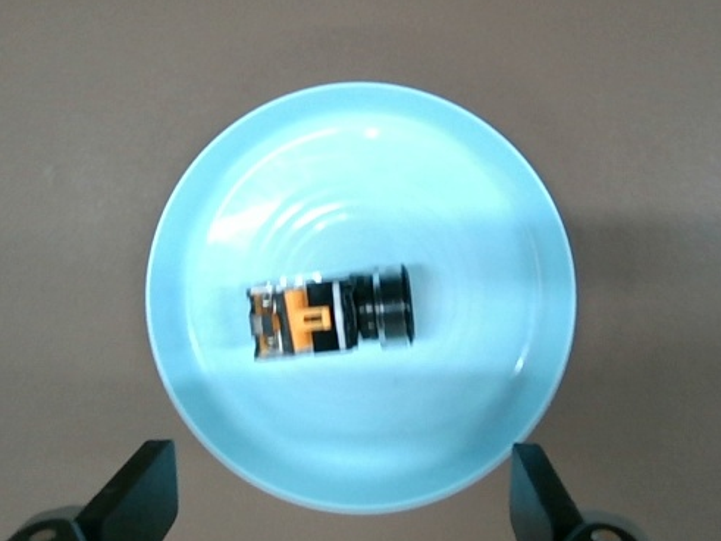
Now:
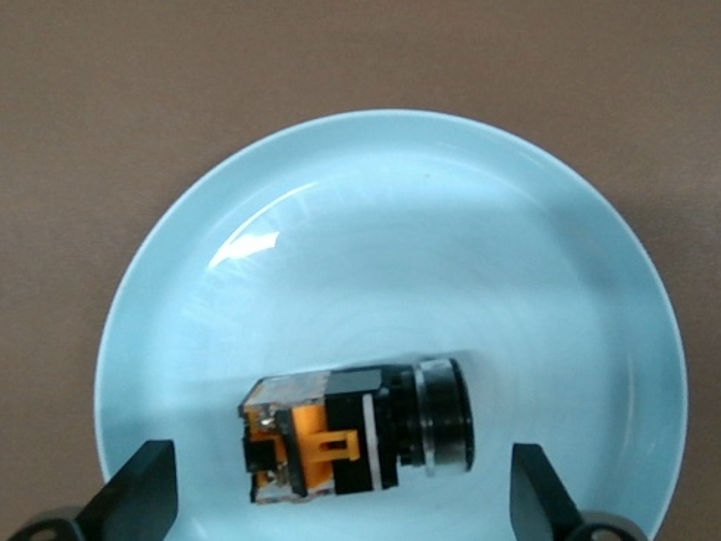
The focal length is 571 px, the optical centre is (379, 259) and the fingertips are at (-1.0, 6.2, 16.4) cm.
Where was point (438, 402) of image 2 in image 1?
[387, 293]
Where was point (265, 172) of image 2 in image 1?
[268, 130]
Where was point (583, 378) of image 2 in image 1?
[505, 285]
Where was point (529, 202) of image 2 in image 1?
[464, 153]
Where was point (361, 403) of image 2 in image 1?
[332, 288]
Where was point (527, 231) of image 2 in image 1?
[464, 176]
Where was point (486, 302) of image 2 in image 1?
[434, 229]
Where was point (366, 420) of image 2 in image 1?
[335, 301]
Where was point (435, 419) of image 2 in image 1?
[385, 306]
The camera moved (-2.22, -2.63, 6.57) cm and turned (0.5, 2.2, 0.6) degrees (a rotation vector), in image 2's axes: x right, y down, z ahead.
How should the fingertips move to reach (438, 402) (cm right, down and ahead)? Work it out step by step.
Same point in image 1: (387, 293)
Lens distortion: small
With the camera's turn undone = (387, 293) rotated by (-0.5, -2.2, -0.6) degrees = (365, 298)
Parallax in y = 298 - 402 = -104 px
Pixels from centre = 298 - 259 = 39 px
Depth = (focal length * move down - pixels from centre * move ahead) / parallax = (571 * (-2.63) - 39 * 6.57) / (-104) = (-1501.73 - 256.23) / (-104) = -1757.96 / (-104) = 16.9 cm
Right of the camera = (x - centre x) * depth / focal length = (438 - 379) * 16.9 / 571 = 1.7 cm
Down from the camera = (y - centre y) * depth / focal length = (402 - 259) * 16.9 / 571 = 4.2 cm
From the fingertips = (right, down, depth) - fingertips = (1.7, 4.2, 16.9) - (-1.0, 6.2, 16.4) = (2.7, -2.0, 0.5) cm
Would closing now pinch that exact spot? no
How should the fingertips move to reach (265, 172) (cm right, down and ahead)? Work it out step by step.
Same point in image 1: (268, 130)
Lens distortion: small
With the camera's turn undone = (268, 130) rotated by (-0.5, -2.2, -0.6) degrees = (244, 135)
Parallax in y = 135 - 172 = -37 px
Pixels from centre = 135 - 259 = -124 px
Depth = (focal length * move down - pixels from centre * move ahead) / parallax = (571 * (-2.63) - (-124) * 6.57) / (-37) = (-1501.73 - (-814.68)) / (-37) = -687.05 / (-37) = 18.6 cm
Right of the camera = (x - centre x) * depth / focal length = (265 - 379) * 18.6 / 571 = -3.7 cm
Down from the camera = (y - centre y) * depth / focal length = (172 - 259) * 18.6 / 571 = -2.8 cm
From the fingertips = (right, down, depth) - fingertips = (-3.7, -2.8, 18.6) - (-1.0, 6.2, 16.4) = (-2.7, -9.0, 2.2) cm
Would closing now pinch that exact spot? no
